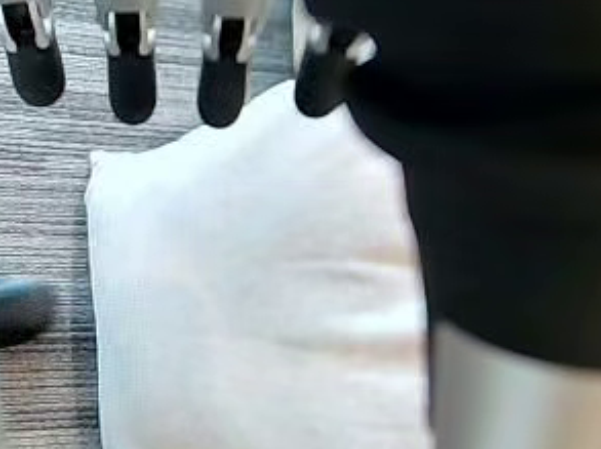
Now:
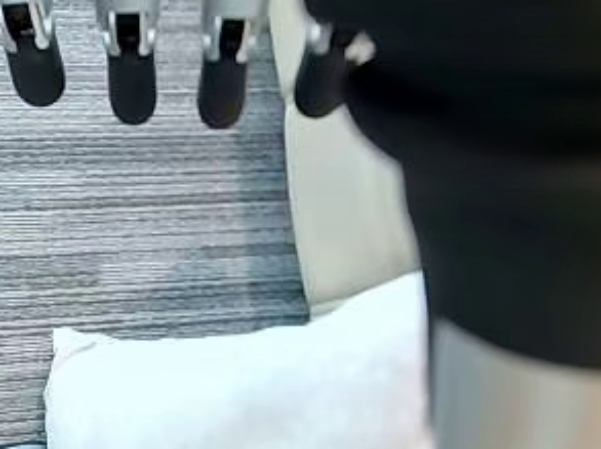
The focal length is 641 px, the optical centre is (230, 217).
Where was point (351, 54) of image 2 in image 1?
on the gripper
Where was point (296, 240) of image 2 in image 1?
hidden
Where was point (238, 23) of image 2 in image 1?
on the gripper
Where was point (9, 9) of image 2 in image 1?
on the gripper
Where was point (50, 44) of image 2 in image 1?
on the gripper
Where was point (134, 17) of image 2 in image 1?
on the gripper
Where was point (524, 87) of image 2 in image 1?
on the gripper
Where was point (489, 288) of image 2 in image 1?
on the gripper
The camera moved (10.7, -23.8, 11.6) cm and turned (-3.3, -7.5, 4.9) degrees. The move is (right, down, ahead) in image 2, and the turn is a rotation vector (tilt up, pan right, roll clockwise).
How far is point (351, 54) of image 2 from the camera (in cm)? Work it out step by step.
Same point in image 1: it moves with the camera, so can't triangulate
Depth ≈ 13.7 cm
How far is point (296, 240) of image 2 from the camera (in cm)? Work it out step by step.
Same point in image 1: hidden, so can't triangulate
Depth ≈ 63.8 cm
